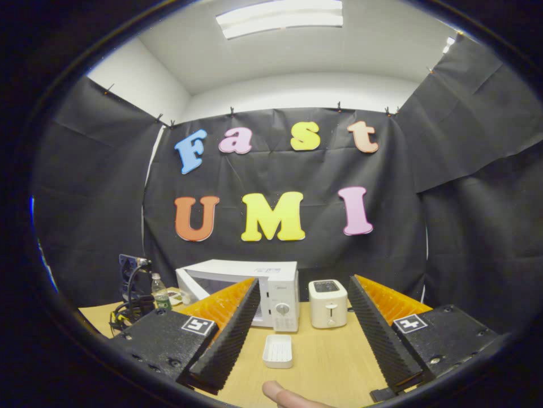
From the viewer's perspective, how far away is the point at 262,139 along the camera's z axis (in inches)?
44.90

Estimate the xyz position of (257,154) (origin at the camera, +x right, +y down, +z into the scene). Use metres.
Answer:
(-0.097, -0.352, 1.117)

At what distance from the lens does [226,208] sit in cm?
103.7

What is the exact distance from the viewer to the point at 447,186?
1.904 ft

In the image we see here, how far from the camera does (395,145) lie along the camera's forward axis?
0.936 m

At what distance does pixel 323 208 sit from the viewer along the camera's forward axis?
38.20 inches

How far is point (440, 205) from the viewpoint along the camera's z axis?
24.99 inches

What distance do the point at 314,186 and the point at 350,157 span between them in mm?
312

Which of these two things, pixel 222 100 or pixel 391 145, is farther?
pixel 222 100

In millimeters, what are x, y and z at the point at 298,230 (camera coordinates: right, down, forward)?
(145, 163, 969)

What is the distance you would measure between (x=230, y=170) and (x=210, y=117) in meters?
0.525

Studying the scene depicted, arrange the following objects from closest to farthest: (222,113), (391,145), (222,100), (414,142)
1. (414,142)
2. (391,145)
3. (222,113)
4. (222,100)

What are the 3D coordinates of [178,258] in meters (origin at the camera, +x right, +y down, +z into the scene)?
(-0.574, 0.364, 0.952)

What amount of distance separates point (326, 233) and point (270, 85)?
5.815ft

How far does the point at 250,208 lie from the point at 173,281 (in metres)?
0.771

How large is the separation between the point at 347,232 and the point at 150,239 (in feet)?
3.983

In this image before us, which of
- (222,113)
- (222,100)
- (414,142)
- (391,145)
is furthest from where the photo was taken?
(222,100)

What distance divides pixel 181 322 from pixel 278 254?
922 millimetres

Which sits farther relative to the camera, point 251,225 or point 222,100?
point 222,100

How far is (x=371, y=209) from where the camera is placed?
35.55 inches

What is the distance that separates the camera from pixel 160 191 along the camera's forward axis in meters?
1.005

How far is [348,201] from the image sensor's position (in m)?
0.945
